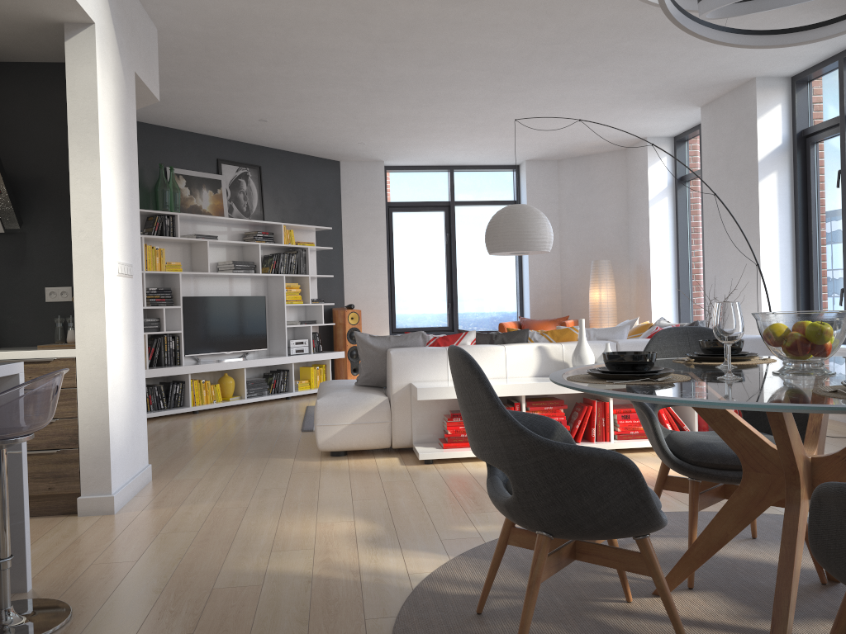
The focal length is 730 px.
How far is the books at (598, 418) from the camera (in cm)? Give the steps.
Edge pixels: (597, 399), (601, 441)
Physical size ~ 28.7 cm
Size in pixels = sqrt((601 - 597)**2 + (441 - 399)**2) = 42 px
Distance from the camera = focal length * physical size / size in pixels = 730 * 28.7 / 42 = 498.8 cm
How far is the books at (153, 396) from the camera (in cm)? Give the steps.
Edge pixels: (154, 384), (155, 411)
Physical size ~ 26.1 cm
Size in pixels = sqrt((155 - 154)**2 + (411 - 384)**2) = 27 px
Distance from the camera = focal length * physical size / size in pixels = 730 * 26.1 / 27 = 705.7 cm
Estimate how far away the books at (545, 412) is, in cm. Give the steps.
Edge pixels: (526, 411), (564, 411)
Physical size ~ 25.3 cm
Size in pixels = 564 - 526 = 38 px
Distance from the camera = focal length * physical size / size in pixels = 730 * 25.3 / 38 = 486.0 cm
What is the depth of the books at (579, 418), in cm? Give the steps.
Edge pixels: (586, 404), (571, 436)
Physical size ~ 23.5 cm
Size in pixels = sqrt((586 - 571)**2 + (436 - 404)**2) = 35 px
Distance from the camera = focal length * physical size / size in pixels = 730 * 23.5 / 35 = 490.1 cm
